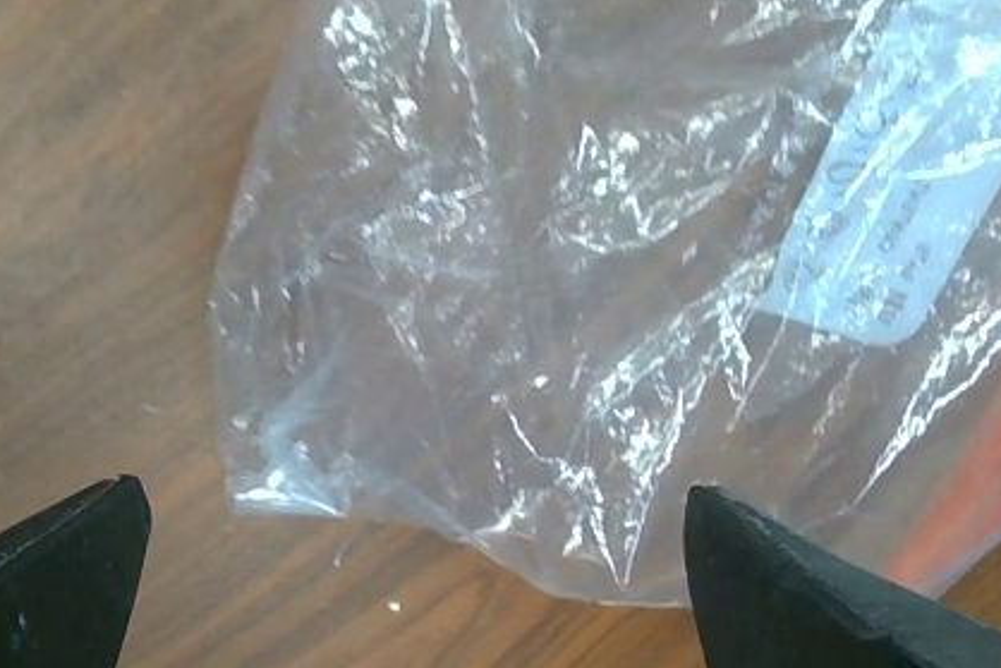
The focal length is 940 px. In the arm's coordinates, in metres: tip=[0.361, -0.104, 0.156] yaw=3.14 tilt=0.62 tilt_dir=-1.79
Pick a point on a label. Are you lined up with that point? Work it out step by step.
Label: pixel (971, 73)
Going straight down, the gripper lands at: (360, 321)
Offset right in the image ≈ 0.188 m
Offset up in the image ≈ 0.075 m
Image right, in the arm's axes = (cos(yaw), sin(yaw)) = (cos(3.14), sin(3.14)) = (-1.000, 0.002)
Image up, in the arm's axes = (-sin(yaw), cos(yaw)) = (-0.002, -1.000)
Move = offset right · image right + offset up · image up = 0.188 · (-1.000, 0.002) + 0.075 · (-0.002, -1.000) = (-0.188, -0.075) m
Goal = tip + move = (0.361, -0.104) + (-0.188, -0.075) = (0.173, -0.179) m
Distance to move = √((-0.188)² + (-0.075)²) = 0.202 m
Lined up (within 0.02 m)? 0.202 ≥ 0.02, so no
